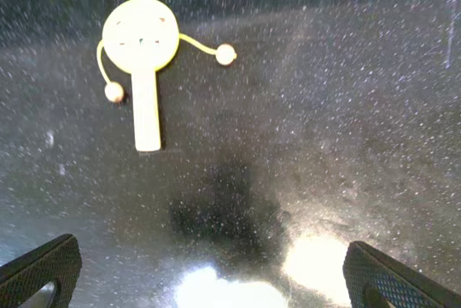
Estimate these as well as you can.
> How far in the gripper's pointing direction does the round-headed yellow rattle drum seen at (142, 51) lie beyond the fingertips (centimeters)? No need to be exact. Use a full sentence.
Along the gripper's pointing direction, the round-headed yellow rattle drum seen at (142, 51) lies ahead of the fingertips by 11 centimeters.
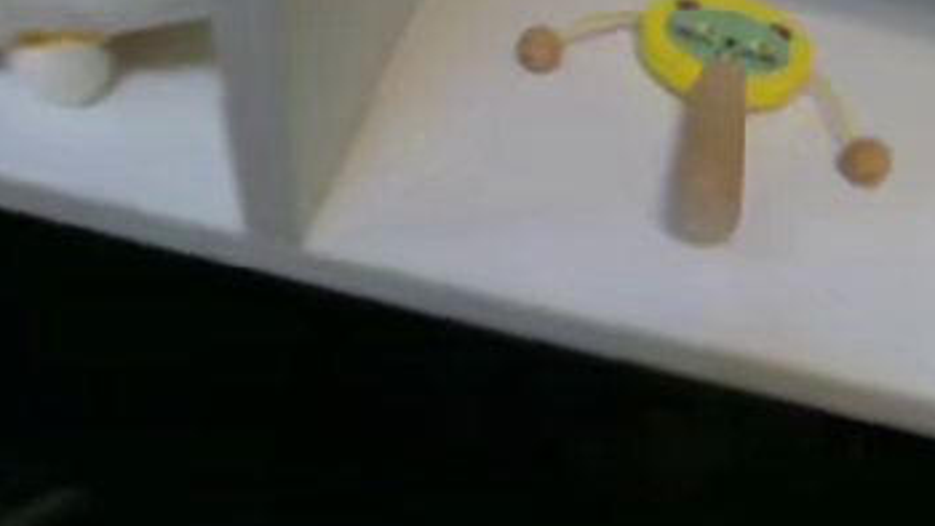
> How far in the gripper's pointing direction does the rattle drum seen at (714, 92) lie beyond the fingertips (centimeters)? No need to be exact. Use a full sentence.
Along the gripper's pointing direction, the rattle drum seen at (714, 92) lies ahead of the fingertips by 15 centimeters.
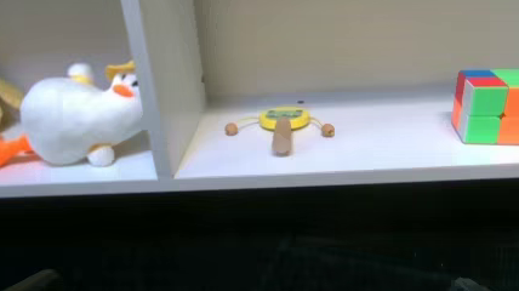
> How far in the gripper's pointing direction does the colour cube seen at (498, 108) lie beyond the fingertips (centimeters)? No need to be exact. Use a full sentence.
Along the gripper's pointing direction, the colour cube seen at (498, 108) lies ahead of the fingertips by 22 centimeters.
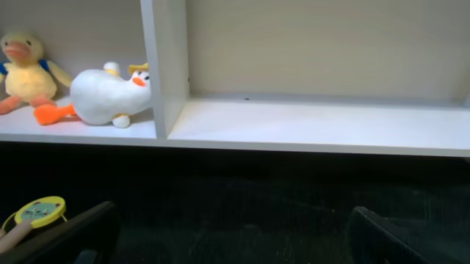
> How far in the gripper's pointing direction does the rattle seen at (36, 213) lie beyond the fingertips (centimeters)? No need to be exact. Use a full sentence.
Along the gripper's pointing direction, the rattle seen at (36, 213) lies ahead of the fingertips by 13 centimeters.
